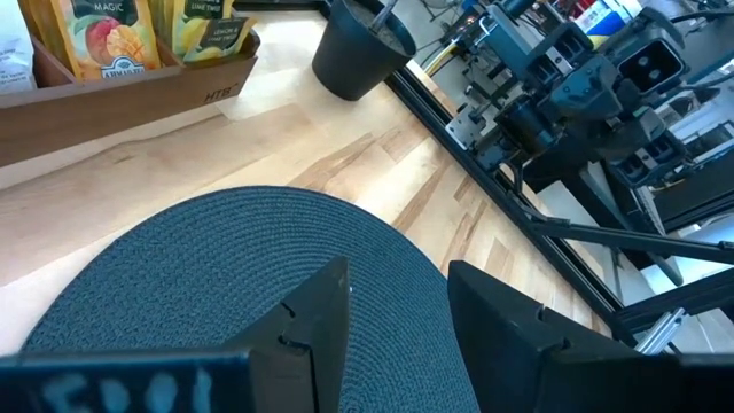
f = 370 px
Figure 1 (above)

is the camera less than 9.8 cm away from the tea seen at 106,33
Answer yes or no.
No.
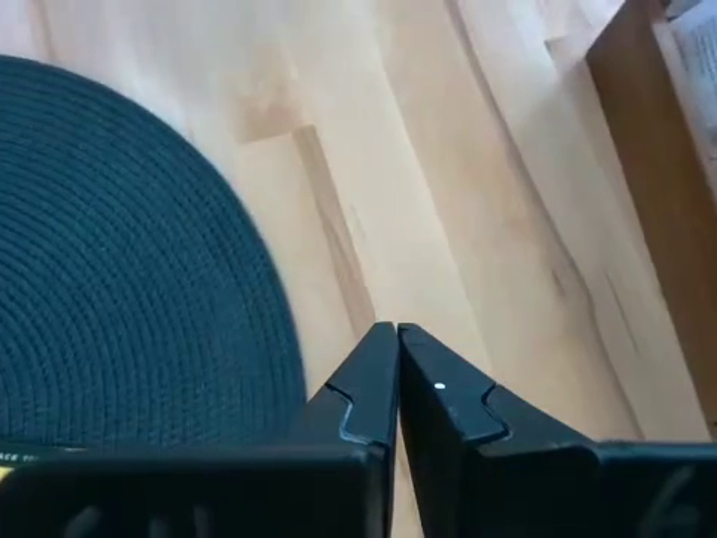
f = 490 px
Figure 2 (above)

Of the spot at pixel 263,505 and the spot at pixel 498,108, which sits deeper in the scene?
The spot at pixel 498,108.
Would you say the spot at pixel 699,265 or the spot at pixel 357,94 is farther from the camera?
The spot at pixel 357,94.
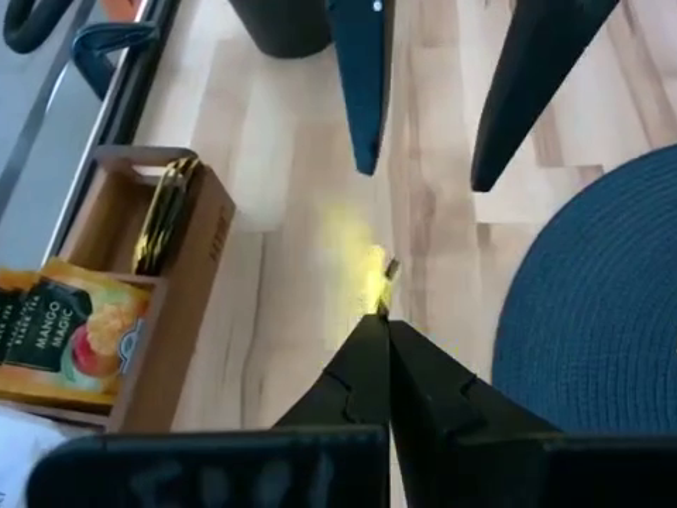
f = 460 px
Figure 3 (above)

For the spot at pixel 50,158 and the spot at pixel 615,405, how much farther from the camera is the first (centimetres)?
137.8 cm.
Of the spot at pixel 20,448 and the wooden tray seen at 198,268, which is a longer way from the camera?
The wooden tray seen at 198,268.
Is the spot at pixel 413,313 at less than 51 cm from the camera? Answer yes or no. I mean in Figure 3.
Yes.
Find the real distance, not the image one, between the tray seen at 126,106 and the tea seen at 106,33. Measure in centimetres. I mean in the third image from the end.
4.5 cm.
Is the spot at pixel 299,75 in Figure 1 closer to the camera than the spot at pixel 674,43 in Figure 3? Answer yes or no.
No.
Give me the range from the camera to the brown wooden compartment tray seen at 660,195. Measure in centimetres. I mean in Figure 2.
22.3 cm.
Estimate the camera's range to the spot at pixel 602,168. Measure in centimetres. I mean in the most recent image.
30.2 cm.
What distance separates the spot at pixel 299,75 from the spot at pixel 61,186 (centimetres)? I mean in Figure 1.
29.8 cm.
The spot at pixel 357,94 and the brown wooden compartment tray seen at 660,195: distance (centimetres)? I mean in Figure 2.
15.3 cm.
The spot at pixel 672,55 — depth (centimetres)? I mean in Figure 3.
33.5 cm.
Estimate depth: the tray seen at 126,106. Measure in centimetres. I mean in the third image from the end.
25.5 cm.
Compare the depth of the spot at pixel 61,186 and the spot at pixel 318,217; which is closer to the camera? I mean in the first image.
The spot at pixel 61,186.
